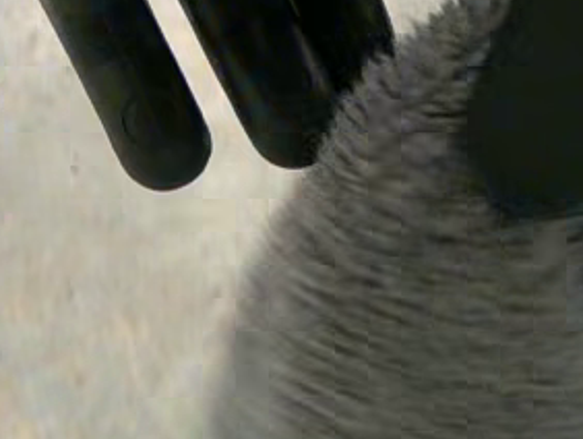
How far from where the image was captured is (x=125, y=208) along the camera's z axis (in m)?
0.611

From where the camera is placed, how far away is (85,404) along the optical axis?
564 millimetres

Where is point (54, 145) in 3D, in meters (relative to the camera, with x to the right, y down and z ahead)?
(-0.174, -0.056, 0.630)

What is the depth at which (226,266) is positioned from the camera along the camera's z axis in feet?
1.945

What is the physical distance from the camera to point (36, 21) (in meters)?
0.668

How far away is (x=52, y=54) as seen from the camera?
2.153ft

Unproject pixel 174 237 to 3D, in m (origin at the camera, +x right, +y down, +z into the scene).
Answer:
(-0.082, 0.012, 0.602)

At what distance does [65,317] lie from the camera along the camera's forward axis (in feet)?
1.919

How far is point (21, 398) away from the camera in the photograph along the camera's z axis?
56.8cm

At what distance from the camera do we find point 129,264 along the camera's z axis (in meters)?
0.596

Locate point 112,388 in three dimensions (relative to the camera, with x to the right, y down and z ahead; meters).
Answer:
(-0.117, 0.111, 0.567)

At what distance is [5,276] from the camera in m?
0.597
